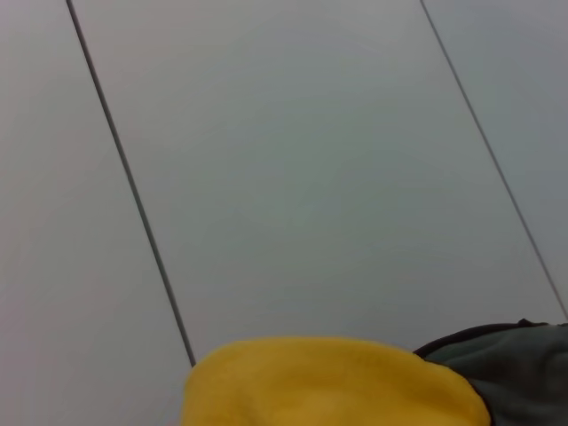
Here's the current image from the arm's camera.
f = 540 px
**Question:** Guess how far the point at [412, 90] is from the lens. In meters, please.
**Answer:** 0.569 m.

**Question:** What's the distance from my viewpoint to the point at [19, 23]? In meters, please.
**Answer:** 0.411 m.

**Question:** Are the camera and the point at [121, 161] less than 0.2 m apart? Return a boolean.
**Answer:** False

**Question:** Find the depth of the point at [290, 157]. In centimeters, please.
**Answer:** 47.6 cm.

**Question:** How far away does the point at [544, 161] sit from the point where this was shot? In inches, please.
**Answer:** 24.7 in.

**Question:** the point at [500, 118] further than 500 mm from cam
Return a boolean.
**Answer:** True

